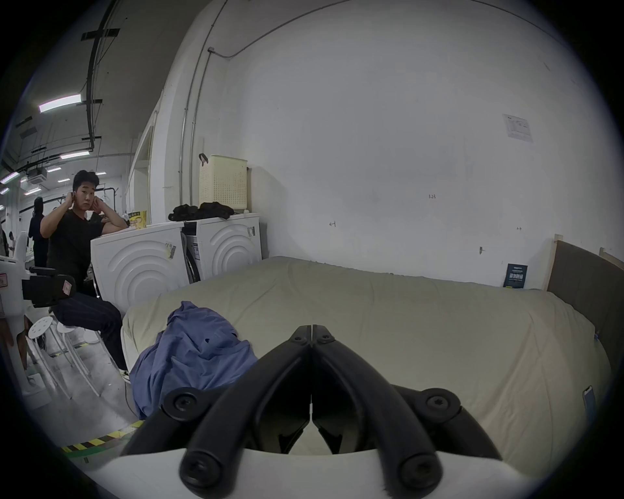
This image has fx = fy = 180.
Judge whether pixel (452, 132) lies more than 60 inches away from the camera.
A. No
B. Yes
A. No
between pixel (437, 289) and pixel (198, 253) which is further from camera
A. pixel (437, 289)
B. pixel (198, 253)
B. pixel (198, 253)
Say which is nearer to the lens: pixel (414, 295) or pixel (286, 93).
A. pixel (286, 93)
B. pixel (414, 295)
B. pixel (414, 295)
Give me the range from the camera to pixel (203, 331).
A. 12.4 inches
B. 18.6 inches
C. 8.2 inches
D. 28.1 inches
B. 18.6 inches
